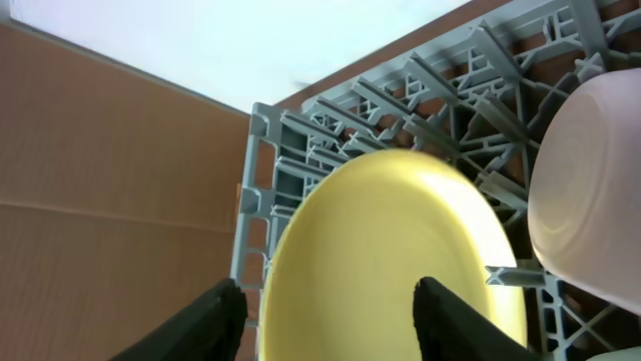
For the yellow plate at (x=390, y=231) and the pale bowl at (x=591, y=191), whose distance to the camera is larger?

The yellow plate

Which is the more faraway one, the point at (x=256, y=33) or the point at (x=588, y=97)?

The point at (x=256, y=33)

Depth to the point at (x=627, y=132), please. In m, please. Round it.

0.12 meters

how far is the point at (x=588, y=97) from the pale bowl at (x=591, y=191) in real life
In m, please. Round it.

0.04 meters

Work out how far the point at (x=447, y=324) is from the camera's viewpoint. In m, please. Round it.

0.07 meters

